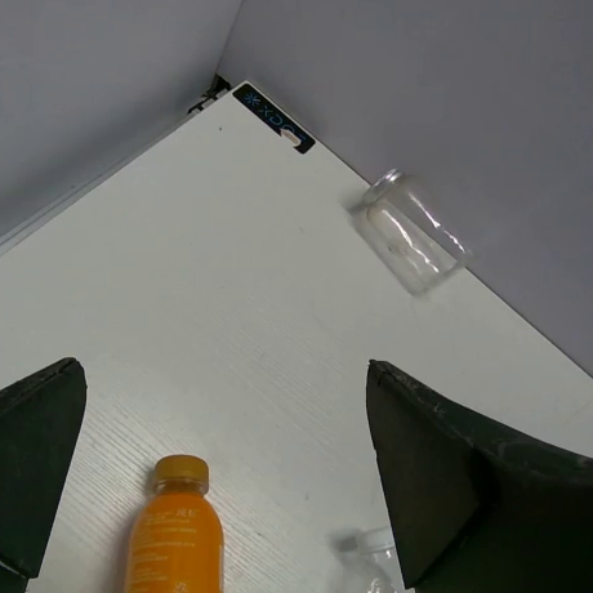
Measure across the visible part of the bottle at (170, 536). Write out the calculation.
Real size ≈ 5.8 cm
Endpoints: (132, 536), (222, 536)
Size in pixels = 222 − 132 = 90 px
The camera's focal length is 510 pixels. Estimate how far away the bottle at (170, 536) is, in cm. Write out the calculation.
Distance = focal length × real size ÷ size in pixels = 510 × 5.8 ÷ 90 = 32.9 cm
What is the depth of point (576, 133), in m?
0.45
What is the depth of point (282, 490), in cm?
41.3
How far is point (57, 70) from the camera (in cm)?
37.7
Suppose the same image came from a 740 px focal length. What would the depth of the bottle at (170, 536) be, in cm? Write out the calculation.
Distance = focal length × real size ÷ size in pixels = 740 × 5.8 ÷ 90 = 47.7 cm
